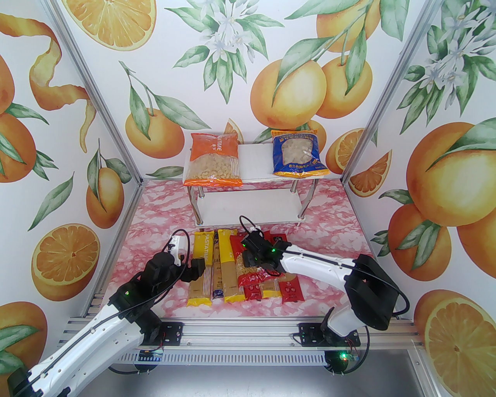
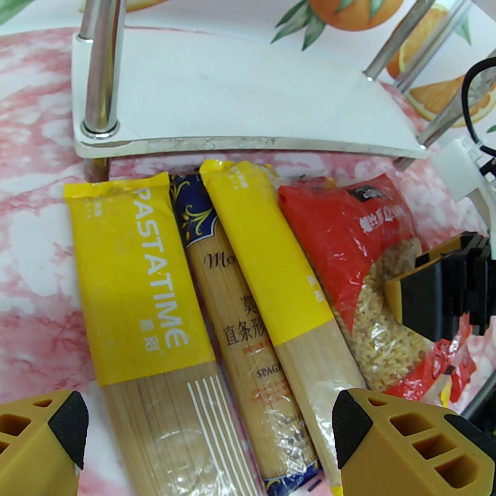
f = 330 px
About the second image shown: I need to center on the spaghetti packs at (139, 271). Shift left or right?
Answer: left
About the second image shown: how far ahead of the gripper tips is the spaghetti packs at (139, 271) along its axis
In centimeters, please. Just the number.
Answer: 13.7
